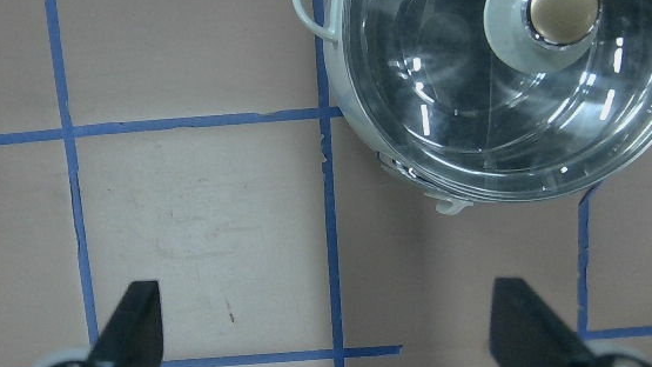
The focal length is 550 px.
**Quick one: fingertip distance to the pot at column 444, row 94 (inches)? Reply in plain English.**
Looks like 11.9 inches.

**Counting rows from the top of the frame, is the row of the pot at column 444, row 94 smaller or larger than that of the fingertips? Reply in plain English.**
The row number is smaller for the pot at column 444, row 94.

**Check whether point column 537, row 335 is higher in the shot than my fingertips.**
No.

